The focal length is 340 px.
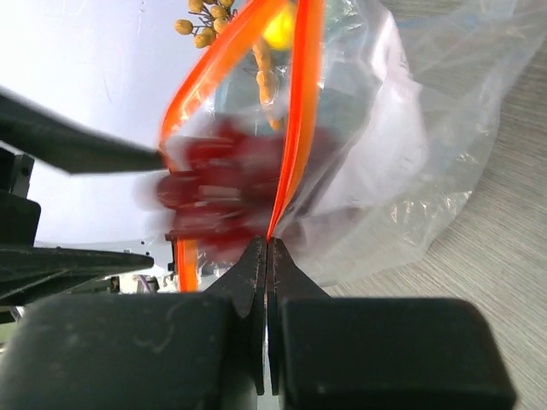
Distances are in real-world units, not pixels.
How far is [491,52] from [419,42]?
66 mm

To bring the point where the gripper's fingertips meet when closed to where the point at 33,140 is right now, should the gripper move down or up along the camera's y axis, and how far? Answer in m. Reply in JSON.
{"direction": "up", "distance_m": 0.049}

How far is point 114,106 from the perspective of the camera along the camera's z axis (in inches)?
26.77

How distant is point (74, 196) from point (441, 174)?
741 mm

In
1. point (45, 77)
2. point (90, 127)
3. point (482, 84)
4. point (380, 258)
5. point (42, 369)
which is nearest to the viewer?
point (42, 369)

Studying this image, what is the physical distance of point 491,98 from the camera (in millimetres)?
264

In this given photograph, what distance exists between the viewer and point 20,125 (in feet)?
0.51

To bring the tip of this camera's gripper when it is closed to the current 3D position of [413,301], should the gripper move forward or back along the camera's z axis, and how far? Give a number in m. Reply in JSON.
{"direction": "back", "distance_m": 0.115}

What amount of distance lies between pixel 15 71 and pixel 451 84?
68.5 cm

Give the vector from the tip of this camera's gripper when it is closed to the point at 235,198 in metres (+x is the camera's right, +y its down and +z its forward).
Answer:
(-0.016, -0.021, 0.014)

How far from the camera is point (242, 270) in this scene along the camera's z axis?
10.0 centimetres

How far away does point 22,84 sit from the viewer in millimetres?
593

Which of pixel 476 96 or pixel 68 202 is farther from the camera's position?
pixel 68 202

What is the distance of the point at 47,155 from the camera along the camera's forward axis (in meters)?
0.18

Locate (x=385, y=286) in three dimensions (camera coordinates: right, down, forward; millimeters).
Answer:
(118, 88, 357)

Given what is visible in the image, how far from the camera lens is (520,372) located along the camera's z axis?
250mm

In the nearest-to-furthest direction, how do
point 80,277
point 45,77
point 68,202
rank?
point 80,277, point 45,77, point 68,202

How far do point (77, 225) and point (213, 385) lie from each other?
0.87 metres

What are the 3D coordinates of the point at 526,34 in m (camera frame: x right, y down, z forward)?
(0.187, -0.127, 0.247)

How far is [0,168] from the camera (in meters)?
0.19

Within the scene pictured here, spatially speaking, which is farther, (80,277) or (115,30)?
(115,30)

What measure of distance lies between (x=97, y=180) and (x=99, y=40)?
0.29 metres

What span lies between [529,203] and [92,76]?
70.8cm

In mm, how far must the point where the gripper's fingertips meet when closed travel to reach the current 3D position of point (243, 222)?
21

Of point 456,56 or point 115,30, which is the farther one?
point 115,30

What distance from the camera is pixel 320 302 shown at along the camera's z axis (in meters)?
0.04

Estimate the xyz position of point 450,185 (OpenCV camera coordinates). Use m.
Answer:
(0.151, -0.016, 0.286)
